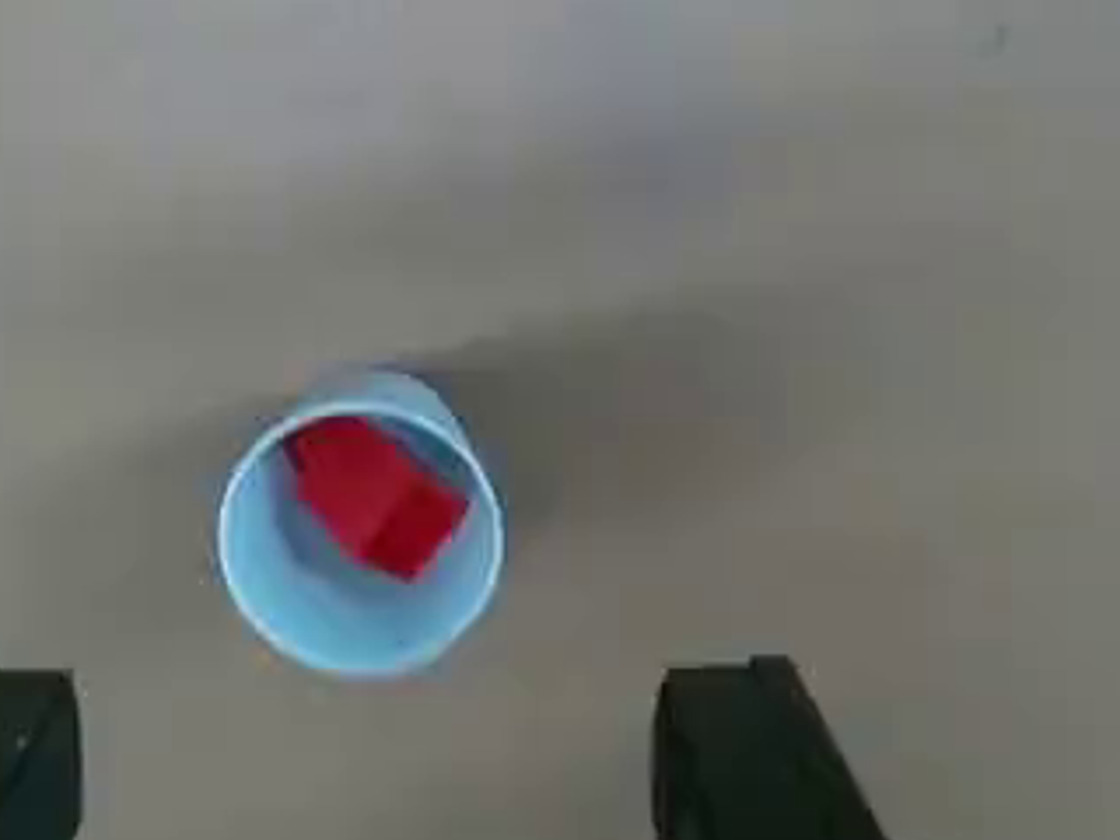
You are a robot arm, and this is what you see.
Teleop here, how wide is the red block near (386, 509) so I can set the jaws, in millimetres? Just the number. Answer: 32
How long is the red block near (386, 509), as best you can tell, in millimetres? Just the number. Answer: 54
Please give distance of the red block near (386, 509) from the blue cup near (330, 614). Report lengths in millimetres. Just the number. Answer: 35
